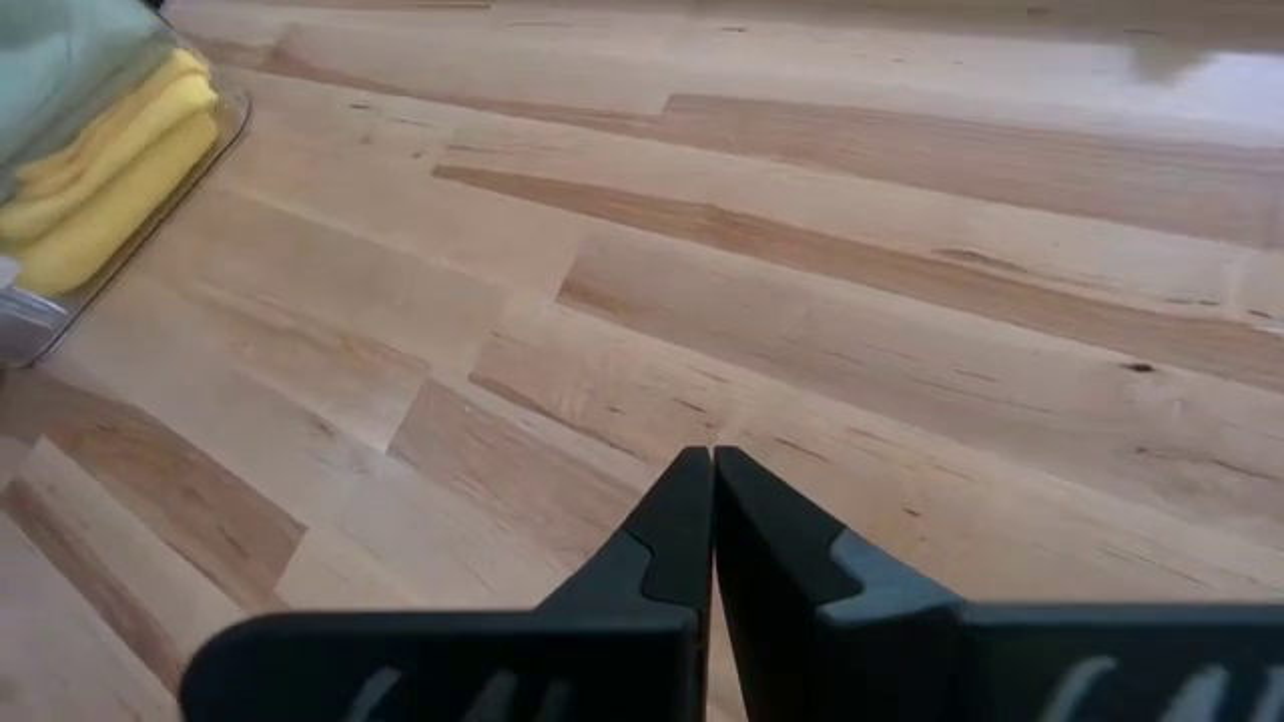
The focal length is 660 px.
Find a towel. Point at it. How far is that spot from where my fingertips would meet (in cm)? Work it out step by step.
Where the fingertips would meet: pixel (717, 476), depth ~ 10.9 cm
Towel: pixel (65, 257), depth ~ 40.9 cm
Ahead = object depth - fingertip depth = 40.9 - 10.9 = 30.0 cm
Right of the fingertips ~ -38.3 cm
Down from the fingertips ~ -8.7 cm
Total distance = sqrt(ahead**2 + right**2 + down**2) = sqrt(30.0**2 + (-38.3)**2 + (-8.7)**2) = 49.4 cm
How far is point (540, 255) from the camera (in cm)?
30.4
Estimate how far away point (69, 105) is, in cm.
38.2
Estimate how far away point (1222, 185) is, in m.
0.211
